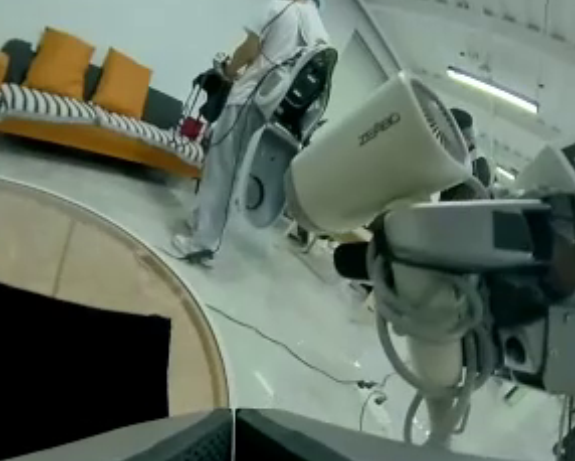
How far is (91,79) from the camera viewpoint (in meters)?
1.841

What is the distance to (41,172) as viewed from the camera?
1.350m

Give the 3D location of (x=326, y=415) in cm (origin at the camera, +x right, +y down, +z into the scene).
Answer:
(16.5, 67.8, 101.7)

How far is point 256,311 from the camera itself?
1.406 m

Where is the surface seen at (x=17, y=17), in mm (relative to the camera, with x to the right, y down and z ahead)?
(-1733, -1525, 1341)

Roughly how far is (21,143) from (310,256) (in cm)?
239.0

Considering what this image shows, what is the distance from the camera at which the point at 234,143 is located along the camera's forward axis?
139.7 cm

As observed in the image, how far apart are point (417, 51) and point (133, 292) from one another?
5.047 metres

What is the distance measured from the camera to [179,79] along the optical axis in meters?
2.479

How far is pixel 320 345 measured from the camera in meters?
1.453

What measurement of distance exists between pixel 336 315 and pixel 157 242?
1155mm

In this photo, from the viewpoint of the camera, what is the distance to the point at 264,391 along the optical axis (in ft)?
3.158

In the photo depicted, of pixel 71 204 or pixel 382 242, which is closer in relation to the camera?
pixel 382 242

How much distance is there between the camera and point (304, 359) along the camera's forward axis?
1268mm

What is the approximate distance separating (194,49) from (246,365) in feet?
8.578

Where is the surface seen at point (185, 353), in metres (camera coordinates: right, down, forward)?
(-0.116, 0.144, 0.323)

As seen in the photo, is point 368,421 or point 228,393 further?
point 368,421

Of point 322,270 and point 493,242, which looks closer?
point 493,242

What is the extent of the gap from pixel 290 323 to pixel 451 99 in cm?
463.5

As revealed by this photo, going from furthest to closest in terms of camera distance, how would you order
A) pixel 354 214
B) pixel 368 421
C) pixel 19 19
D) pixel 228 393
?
pixel 19 19 > pixel 368 421 > pixel 228 393 > pixel 354 214

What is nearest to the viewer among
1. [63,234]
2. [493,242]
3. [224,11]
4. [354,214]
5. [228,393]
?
[493,242]

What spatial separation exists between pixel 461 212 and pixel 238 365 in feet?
3.371

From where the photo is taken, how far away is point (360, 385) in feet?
4.314
